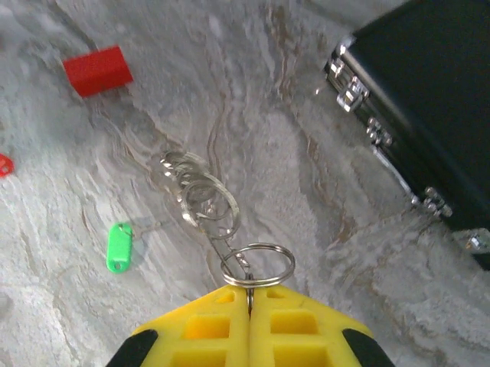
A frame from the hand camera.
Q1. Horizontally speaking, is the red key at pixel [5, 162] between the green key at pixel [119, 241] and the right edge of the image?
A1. no

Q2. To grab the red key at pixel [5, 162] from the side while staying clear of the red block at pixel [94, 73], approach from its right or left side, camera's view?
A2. left

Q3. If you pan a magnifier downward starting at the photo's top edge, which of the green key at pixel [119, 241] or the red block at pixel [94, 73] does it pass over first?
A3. the red block

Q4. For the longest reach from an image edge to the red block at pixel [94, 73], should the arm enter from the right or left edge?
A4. right

